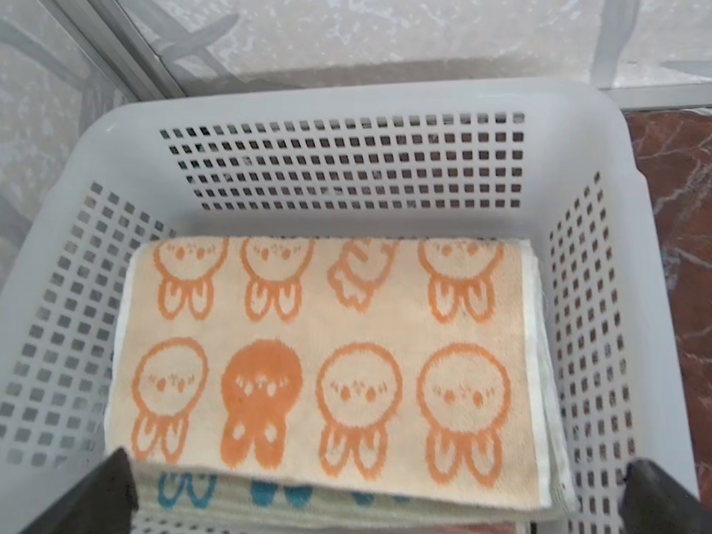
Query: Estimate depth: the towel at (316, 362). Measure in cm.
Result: 29.6 cm
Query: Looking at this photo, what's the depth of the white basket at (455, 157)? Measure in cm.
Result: 33.1 cm
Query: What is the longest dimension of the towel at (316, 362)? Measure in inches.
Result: 10.3 in
